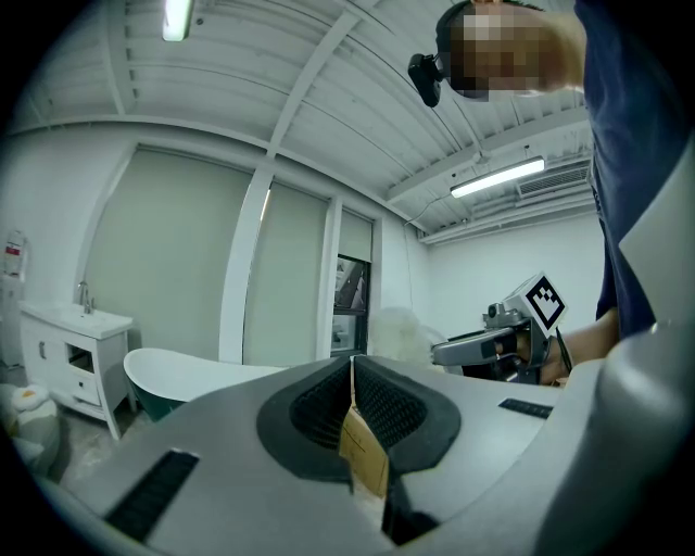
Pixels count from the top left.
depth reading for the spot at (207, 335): 1.15 meters
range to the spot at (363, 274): 2.49 meters
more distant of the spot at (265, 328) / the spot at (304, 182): The spot at (304, 182)
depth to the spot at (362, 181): 1.97 meters
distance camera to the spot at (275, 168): 1.49 meters
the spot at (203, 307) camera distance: 1.16 meters
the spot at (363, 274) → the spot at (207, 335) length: 2.07 meters
